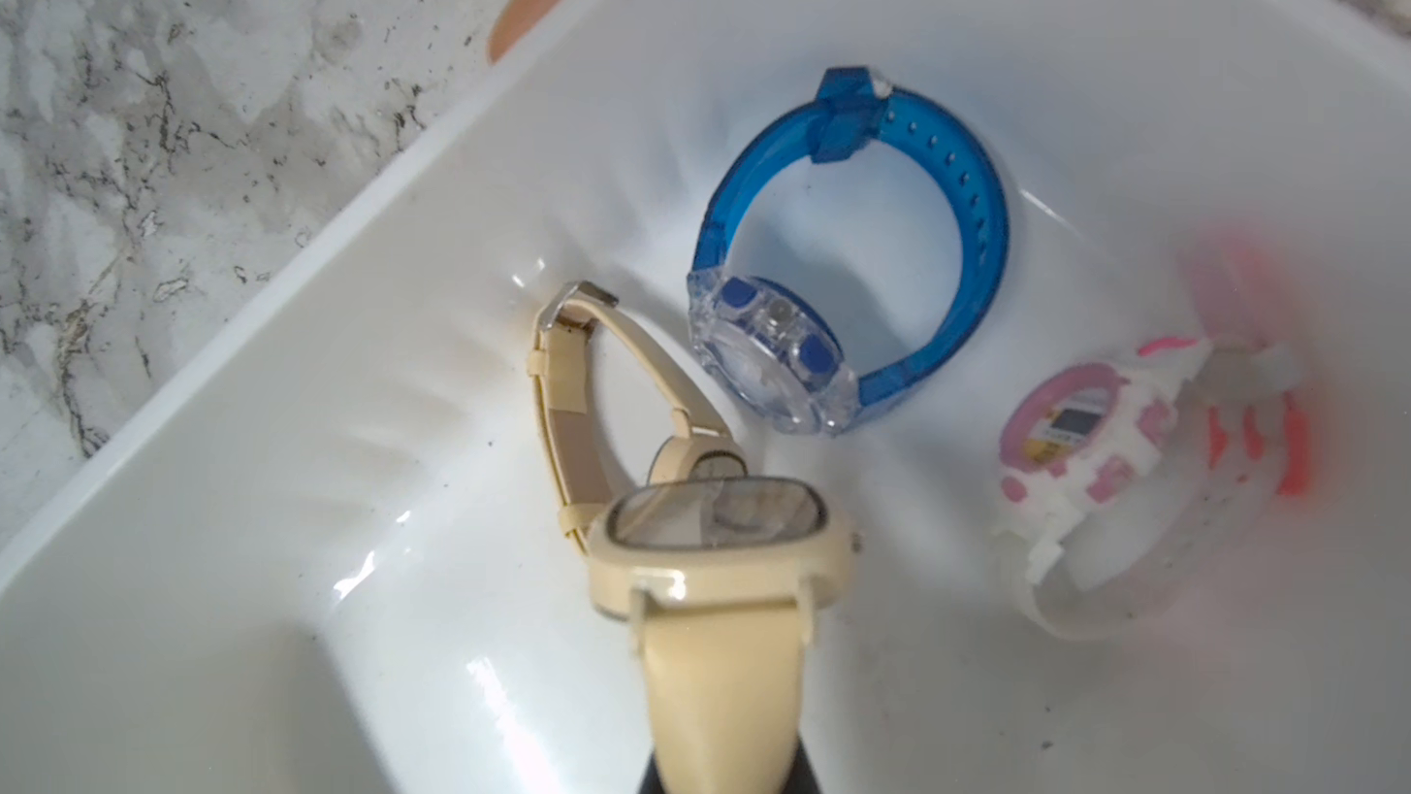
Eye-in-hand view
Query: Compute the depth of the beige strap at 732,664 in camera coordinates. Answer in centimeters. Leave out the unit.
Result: 6.3
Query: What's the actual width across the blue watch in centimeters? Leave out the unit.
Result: 7.5
